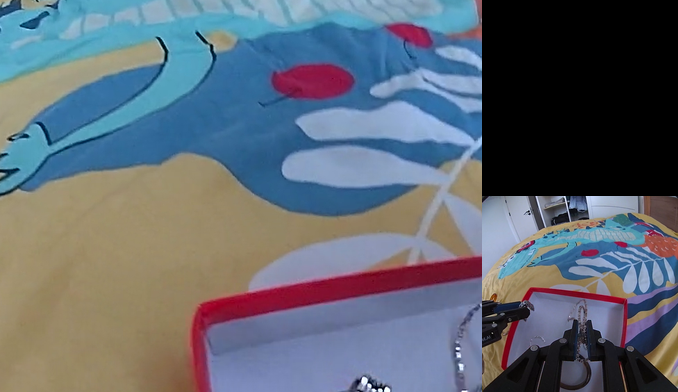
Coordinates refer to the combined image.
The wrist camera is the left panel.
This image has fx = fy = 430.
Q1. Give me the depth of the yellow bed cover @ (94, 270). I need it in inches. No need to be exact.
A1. Approx. 8 inches

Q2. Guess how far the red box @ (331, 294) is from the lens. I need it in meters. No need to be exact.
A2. Approx. 0.16 meters

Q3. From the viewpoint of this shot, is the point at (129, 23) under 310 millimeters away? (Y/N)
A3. N

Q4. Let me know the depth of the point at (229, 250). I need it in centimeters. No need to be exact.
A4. Approx. 21 centimeters

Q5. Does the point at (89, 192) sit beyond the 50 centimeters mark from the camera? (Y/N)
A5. N

